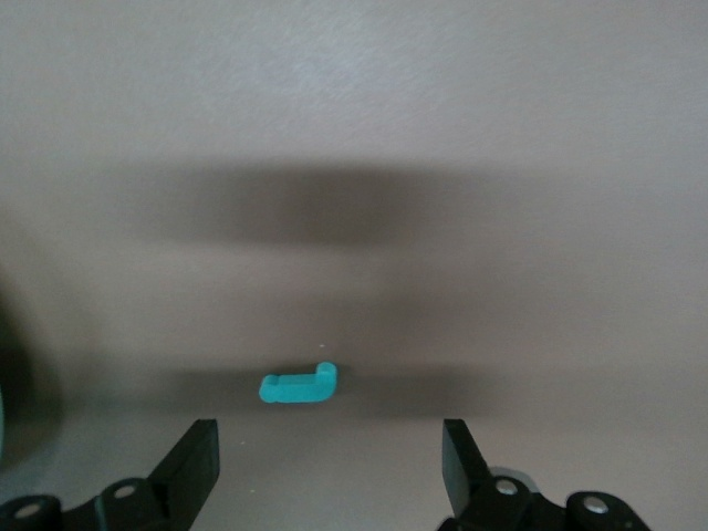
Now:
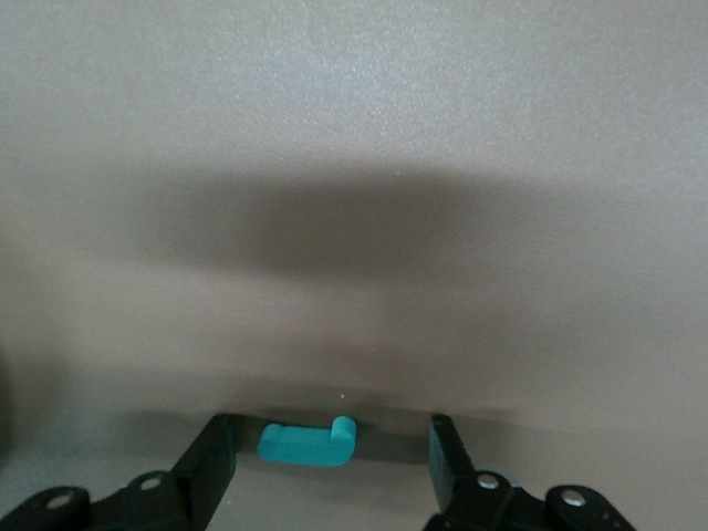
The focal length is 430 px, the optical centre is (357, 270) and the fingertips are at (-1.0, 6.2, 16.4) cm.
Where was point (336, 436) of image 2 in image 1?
[320, 378]
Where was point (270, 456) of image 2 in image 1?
[270, 398]
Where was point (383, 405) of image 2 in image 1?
[358, 351]
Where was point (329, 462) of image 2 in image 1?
[316, 398]
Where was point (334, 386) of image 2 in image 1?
[317, 337]
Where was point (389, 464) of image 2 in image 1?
[366, 395]
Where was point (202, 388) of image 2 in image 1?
[213, 344]
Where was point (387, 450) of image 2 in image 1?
[363, 385]
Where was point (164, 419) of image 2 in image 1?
[184, 375]
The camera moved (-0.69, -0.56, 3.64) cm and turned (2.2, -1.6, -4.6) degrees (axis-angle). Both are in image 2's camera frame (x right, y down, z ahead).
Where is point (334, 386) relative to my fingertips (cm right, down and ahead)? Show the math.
Match in image 1: (317, 337)
Lens distortion: small
Corrected for the turn = (317, 337) rotated by (-2.2, 1.6, 4.6) degrees = (323, 351)
Shift in y = 351 - 386 = -35 px
Pixels from centre = 351 - 270 = 81 px
Depth = (focal length * move down - pixels from centre * move ahead) / shift = (430 * (-0.56) - 81 * 3.64) / (-35) = (-240.8 - 294.84) / (-35) = -535.64 / (-35) = 15.3 cm
Right of the camera = (x - centre x) * depth / focal length = (334 - 357) * 15.3 / 430 = -0.8 cm
Down from the camera = (y - centre y) * depth / focal length = (386 - 270) * 15.3 / 430 = 4.1 cm
From the fingertips = (right, down, depth) - fingertips = (-0.8, 4.1, 15.3) - (-1.0, 6.2, 16.4) = (0.2, -2.1, -1.1) cm
Between the fingers? no
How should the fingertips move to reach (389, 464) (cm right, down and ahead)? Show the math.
Match in image 1: (366, 395)
Lens distortion: small
Corrected for the turn = (366, 395) rotated by (-2.2, 1.6, 4.6) degrees = (367, 414)
Shift in y = 414 - 464 = -50 px
Pixels from centre = 414 - 270 = 144 px
Depth = (focal length * move down - pixels from centre * move ahead) / shift = (430 * (-0.56) - 144 * 3.64) / (-50) = (-240.8 - 524.16) / (-50) = -764.96 / (-50) = 15.3 cm
Right of the camera = (x - centre x) * depth / focal length = (389 - 357) * 15.3 / 430 = 1.1 cm
Down from the camera = (y - centre y) * depth / focal length = (464 - 270) * 15.3 / 430 = 6.9 cm
From the fingertips = (right, down, depth) - fingertips = (1.1, 6.9, 15.3) - (-1.0, 6.2, 16.4) = (2.1, 0.7, -1.1) cm
Between the fingers? maybe
